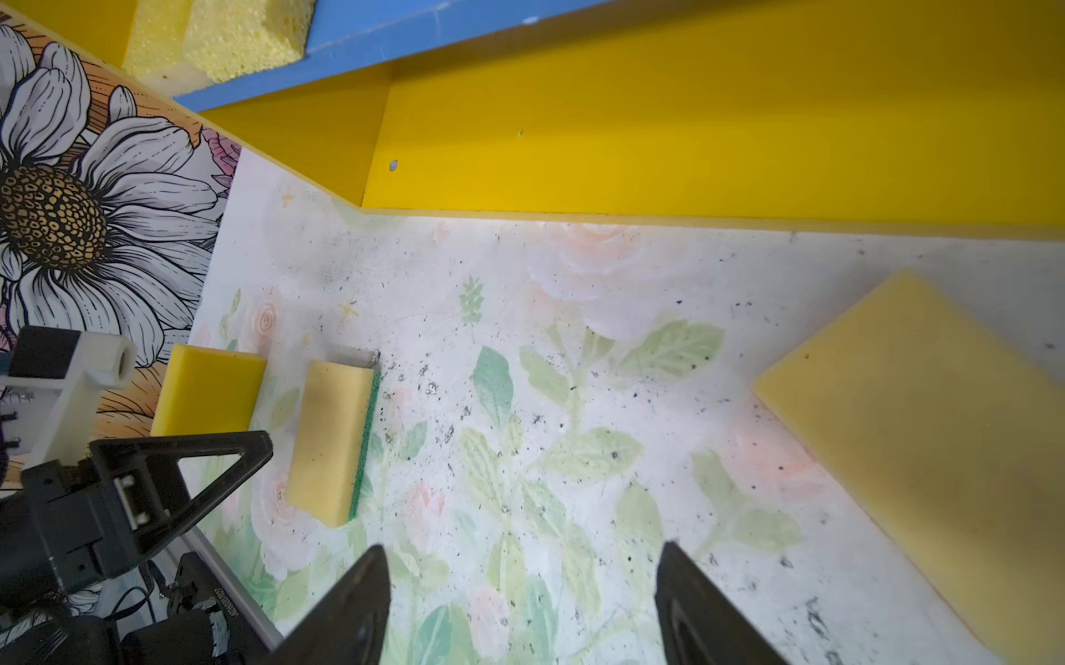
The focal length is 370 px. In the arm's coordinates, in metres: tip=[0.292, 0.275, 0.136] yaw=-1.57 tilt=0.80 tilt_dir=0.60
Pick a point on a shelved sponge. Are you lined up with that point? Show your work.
Shelved sponge: at (341, 386)
Going straight down, the gripper lands at: (635, 487)
Offset right in the image ≈ -0.222 m
Offset up in the image ≈ 0.060 m
Image right, in the arm's axes = (cos(yaw), sin(yaw)) = (cos(-1.57), sin(-1.57)) = (0.001, -1.000)
Image up, in the arm's axes = (-sin(yaw), cos(yaw)) = (1.000, 0.001)
Move = offset right * image right + offset up * image up = -0.222 * (0.001, -1.000) + 0.060 * (1.000, 0.001) = (0.060, 0.222) m
Target = tip + move = (0.292, 0.275) + (0.060, 0.222) = (0.352, 0.497) m
Length of the move = sqrt(0.060^2 + 0.222^2) = 0.230 m
Lined up (within 0.02 m)? 0.230 >= 0.02, so no
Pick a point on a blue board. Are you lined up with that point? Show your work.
Blue board: at (360, 35)
Going straight down, the gripper lands at: (635, 487)
Offset right in the image ≈ -0.053 m
Offset up in the image ≈ 0.158 m
Image right, in the arm's axes = (cos(yaw), sin(yaw)) = (cos(-1.57), sin(-1.57)) = (0.001, -1.000)
Image up, in the arm's axes = (-sin(yaw), cos(yaw)) = (1.000, 0.001)
Move = offset right * image right + offset up * image up = -0.053 * (0.001, -1.000) + 0.158 * (1.000, 0.001) = (0.158, 0.053) m
Target = tip + move = (0.292, 0.275) + (0.158, 0.053) = (0.450, 0.328) m
Length of the move = sqrt(0.158^2 + 0.053^2) = 0.167 m
Lined up (within 0.02 m)? 0.167 >= 0.02, so no
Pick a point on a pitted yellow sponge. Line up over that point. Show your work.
Pitted yellow sponge: at (242, 35)
Going straight down, the gripper lands at: (635, 487)
Offset right in the image ≈ -0.104 m
Offset up in the image ≈ 0.172 m
Image right, in the arm's axes = (cos(yaw), sin(yaw)) = (cos(-1.57), sin(-1.57)) = (0.001, -1.000)
Image up, in the arm's axes = (-sin(yaw), cos(yaw)) = (1.000, 0.001)
Move = offset right * image right + offset up * image up = -0.104 * (0.001, -1.000) + 0.172 * (1.000, 0.001) = (0.172, 0.104) m
Target = tip + move = (0.292, 0.275) + (0.172, 0.104) = (0.464, 0.379) m
Length of the move = sqrt(0.172^2 + 0.104^2) = 0.201 m
Lined up already (within 0.02 m)? 0.201 >= 0.02, so no
